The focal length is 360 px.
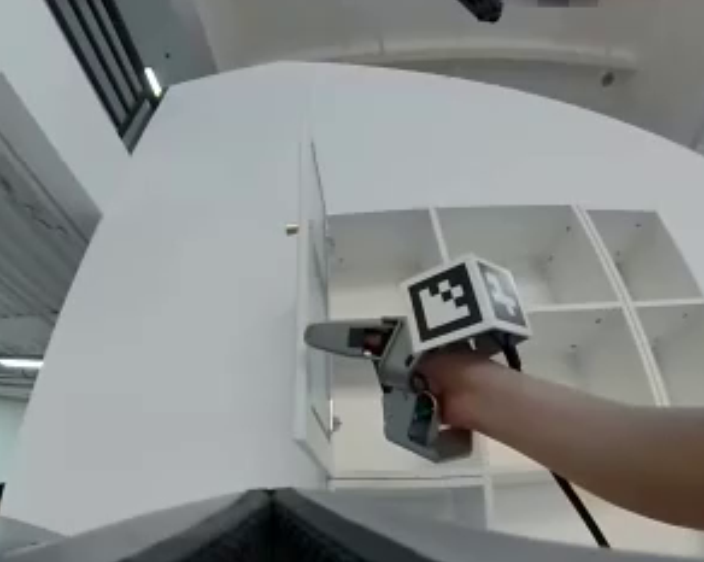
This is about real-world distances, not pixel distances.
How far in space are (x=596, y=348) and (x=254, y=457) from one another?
0.900 meters

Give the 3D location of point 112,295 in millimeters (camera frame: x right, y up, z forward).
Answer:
(-874, -43, 1148)

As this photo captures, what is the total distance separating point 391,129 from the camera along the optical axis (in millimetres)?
1656

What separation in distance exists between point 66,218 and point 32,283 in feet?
4.451

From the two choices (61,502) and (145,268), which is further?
(145,268)

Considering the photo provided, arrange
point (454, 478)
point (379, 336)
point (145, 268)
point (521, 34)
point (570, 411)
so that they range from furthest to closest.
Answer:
point (521, 34)
point (145, 268)
point (454, 478)
point (379, 336)
point (570, 411)

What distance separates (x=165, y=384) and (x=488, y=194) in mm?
1290

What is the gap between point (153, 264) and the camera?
4.026 feet

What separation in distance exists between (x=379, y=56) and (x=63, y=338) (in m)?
5.183

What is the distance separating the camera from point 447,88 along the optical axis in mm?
1895

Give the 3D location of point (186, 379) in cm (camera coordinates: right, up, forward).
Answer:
(-46.6, -28.5, 94.3)

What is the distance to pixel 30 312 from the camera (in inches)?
98.19

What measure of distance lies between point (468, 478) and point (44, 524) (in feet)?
3.695

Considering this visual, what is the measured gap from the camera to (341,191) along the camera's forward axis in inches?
55.05

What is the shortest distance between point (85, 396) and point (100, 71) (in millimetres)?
1992

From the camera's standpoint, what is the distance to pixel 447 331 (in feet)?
0.942

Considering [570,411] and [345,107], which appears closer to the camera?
[570,411]

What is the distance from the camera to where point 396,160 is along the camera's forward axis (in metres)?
1.505

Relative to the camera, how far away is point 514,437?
271mm

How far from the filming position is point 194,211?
1387 millimetres

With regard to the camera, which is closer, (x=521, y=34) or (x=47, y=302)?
(x=47, y=302)

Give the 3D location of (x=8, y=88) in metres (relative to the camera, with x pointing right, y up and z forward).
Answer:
(-1.178, 0.750, 0.870)

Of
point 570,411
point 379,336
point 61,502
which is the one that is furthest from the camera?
point 61,502
